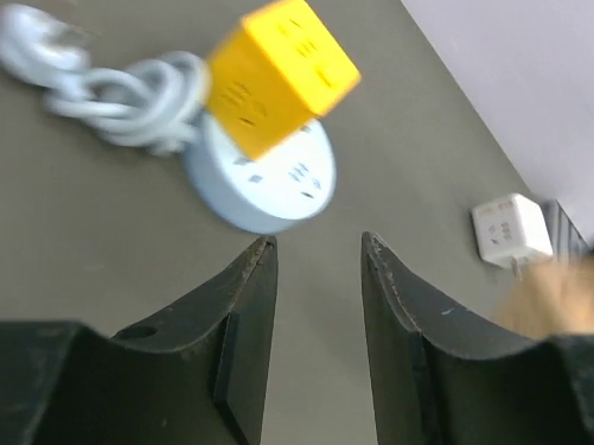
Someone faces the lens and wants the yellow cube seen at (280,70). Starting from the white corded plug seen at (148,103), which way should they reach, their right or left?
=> left
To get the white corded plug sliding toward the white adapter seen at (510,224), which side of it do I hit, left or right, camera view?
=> left
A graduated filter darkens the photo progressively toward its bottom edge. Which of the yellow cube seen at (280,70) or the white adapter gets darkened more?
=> the white adapter
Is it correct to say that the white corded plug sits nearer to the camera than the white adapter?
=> yes
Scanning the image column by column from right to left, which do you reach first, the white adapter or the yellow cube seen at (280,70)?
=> the white adapter
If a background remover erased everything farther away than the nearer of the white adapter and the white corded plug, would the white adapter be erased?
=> yes
